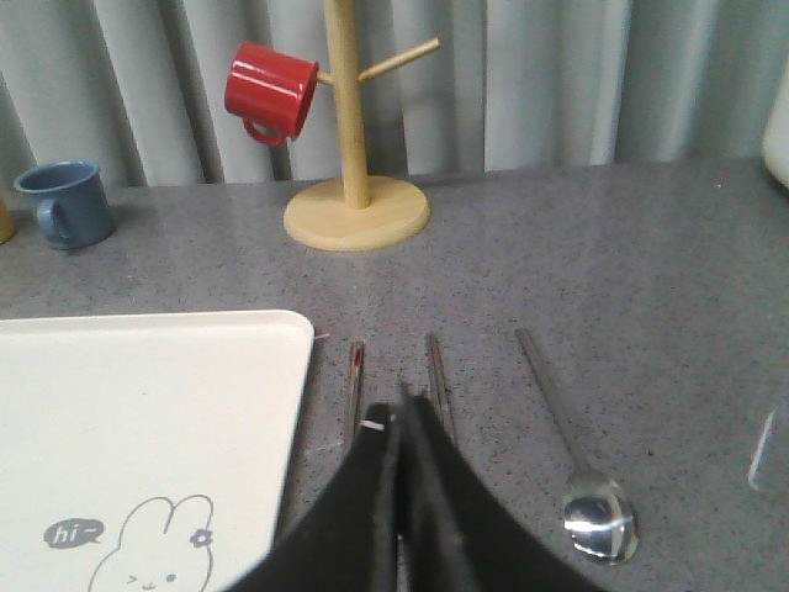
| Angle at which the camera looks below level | 35 deg |
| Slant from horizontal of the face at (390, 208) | 0 deg |
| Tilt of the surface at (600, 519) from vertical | 89 deg |
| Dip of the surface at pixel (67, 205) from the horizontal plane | 89 deg |
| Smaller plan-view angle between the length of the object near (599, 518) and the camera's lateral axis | 90 deg |
